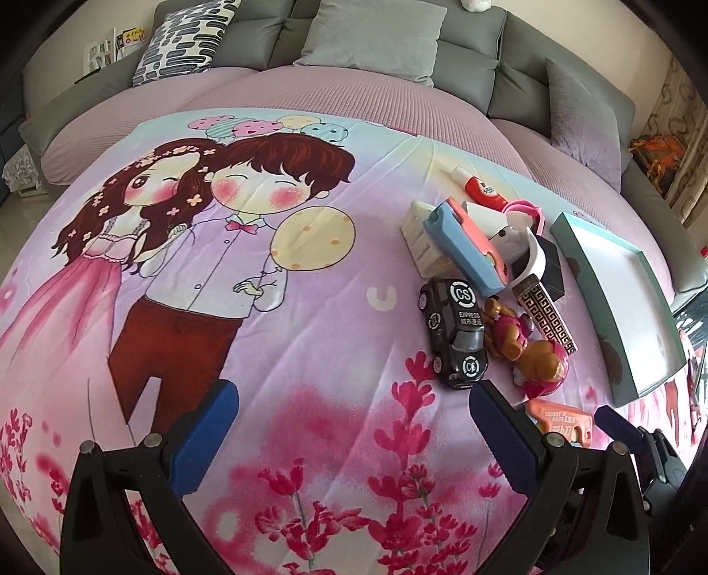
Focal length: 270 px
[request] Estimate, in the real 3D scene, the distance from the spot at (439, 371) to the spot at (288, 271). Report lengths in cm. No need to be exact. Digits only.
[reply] 11
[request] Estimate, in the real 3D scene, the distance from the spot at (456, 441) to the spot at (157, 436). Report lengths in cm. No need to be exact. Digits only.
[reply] 14
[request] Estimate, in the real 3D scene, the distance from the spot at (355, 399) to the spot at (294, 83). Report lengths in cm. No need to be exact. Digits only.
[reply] 60
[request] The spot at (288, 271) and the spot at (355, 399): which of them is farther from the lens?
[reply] spot at (288, 271)
